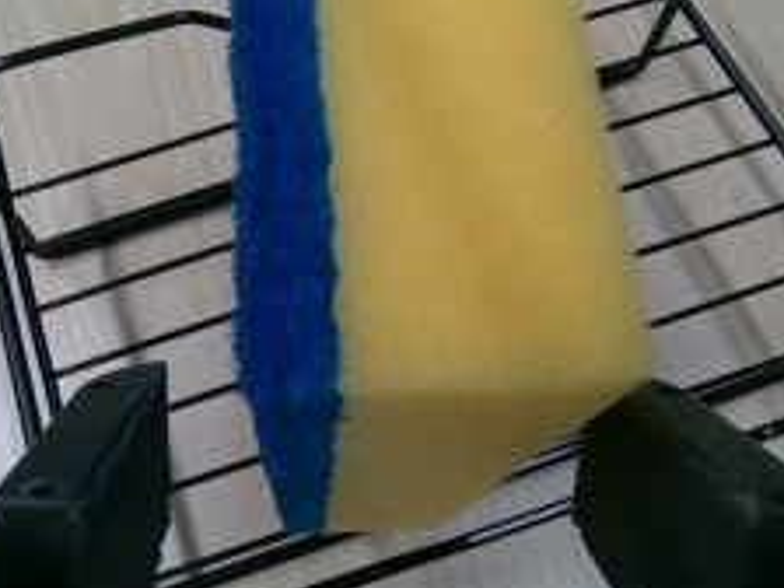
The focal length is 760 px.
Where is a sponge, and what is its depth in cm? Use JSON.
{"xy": [442, 337], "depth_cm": 6.3}
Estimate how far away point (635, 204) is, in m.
0.228
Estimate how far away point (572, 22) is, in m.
0.073
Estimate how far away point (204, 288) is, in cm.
22.3
